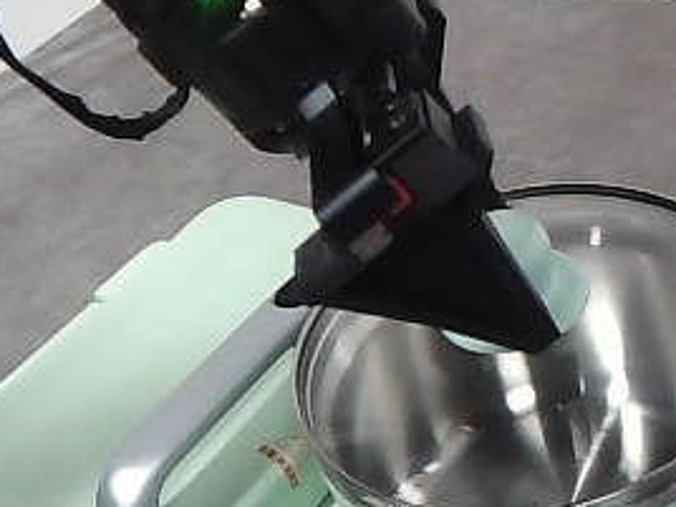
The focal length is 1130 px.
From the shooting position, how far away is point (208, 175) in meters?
0.81

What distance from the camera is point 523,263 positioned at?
33.7cm

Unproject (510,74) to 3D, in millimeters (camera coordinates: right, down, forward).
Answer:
(121, -126, 799)

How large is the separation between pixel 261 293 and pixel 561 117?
0.30 m

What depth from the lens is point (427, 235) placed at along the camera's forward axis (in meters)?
0.33

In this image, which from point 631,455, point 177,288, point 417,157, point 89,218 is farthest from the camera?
point 89,218

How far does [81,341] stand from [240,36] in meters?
0.27

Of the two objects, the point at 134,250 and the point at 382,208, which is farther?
the point at 134,250

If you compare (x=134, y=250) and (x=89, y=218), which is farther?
(x=89, y=218)

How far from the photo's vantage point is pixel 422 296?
0.34 m

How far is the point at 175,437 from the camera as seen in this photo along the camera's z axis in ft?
1.35

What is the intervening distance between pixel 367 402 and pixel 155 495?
83 mm

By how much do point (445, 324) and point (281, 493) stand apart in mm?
132

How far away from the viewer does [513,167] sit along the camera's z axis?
707 millimetres

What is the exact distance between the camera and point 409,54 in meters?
0.31

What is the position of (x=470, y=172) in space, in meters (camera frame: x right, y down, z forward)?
(0.037, -0.022, 0.315)

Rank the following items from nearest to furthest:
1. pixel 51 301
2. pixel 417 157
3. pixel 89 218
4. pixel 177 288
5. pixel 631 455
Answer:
pixel 417 157 < pixel 631 455 < pixel 177 288 < pixel 51 301 < pixel 89 218

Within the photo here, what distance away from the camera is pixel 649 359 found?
37.8 cm

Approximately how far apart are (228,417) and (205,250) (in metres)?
0.15

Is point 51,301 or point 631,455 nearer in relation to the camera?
point 631,455

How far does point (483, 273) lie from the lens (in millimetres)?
332

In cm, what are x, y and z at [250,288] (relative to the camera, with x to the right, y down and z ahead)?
(-4.0, 1.6, 52.8)

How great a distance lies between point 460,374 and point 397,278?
0.265 ft
